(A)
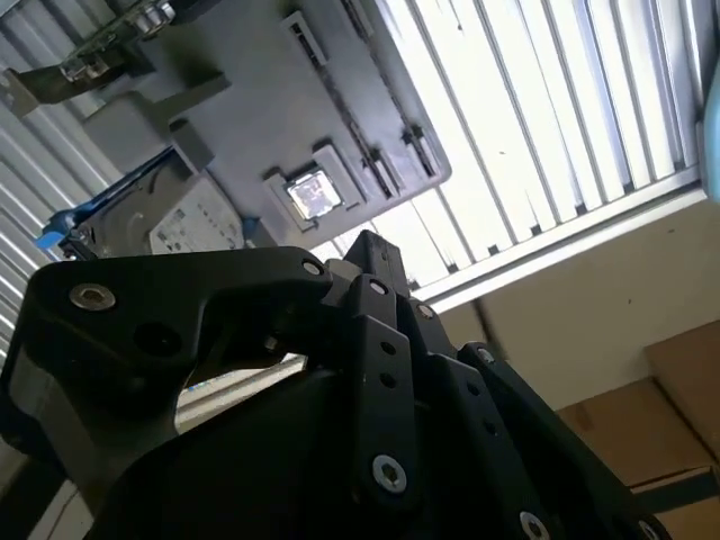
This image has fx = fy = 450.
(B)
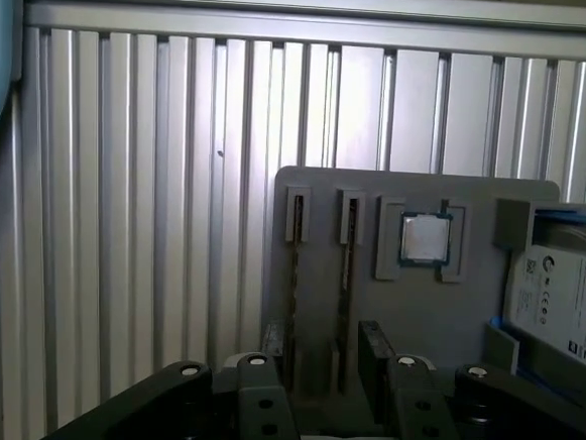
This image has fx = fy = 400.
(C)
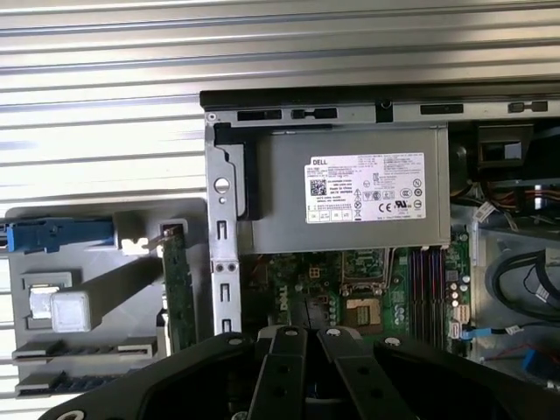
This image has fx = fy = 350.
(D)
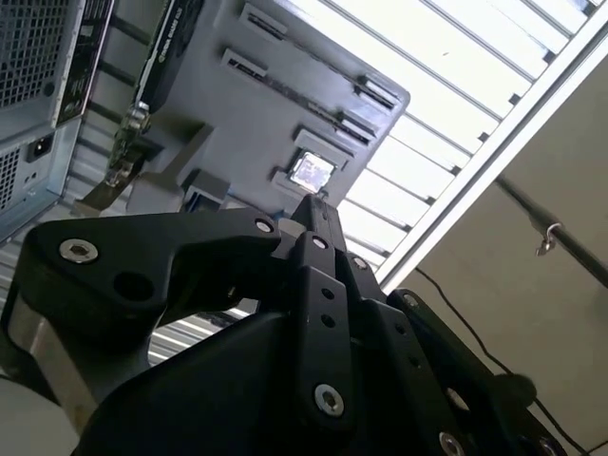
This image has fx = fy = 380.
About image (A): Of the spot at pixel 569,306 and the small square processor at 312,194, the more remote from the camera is the spot at pixel 569,306.
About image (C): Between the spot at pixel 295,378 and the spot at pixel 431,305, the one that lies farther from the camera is the spot at pixel 431,305.
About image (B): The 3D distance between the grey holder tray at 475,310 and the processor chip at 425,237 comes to 7.2 centimeters.
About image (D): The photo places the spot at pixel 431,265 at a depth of 143.6 centimeters.
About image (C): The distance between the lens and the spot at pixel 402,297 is 37.1 centimeters.
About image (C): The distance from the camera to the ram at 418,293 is 36.7 centimeters.
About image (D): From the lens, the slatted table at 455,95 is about 33.7 centimeters away.
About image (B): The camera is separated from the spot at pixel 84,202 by 28.3 centimeters.
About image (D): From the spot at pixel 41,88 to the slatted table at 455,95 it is 33.0 centimeters.
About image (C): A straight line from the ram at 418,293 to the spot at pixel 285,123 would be 25.5 centimeters long.
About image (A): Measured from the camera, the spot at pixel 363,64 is 31.3 centimeters away.
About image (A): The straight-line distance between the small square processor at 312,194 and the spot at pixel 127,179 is 13.3 centimeters.
